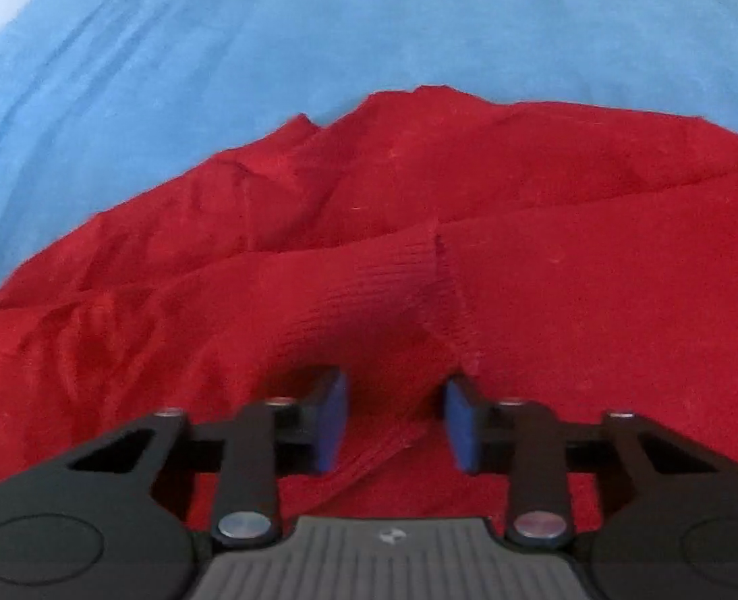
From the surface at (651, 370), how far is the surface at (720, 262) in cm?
about 5.5cm
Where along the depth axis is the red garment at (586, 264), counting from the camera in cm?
about 15.5cm
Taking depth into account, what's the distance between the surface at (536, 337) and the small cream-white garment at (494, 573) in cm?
I can't find the small cream-white garment in this picture.
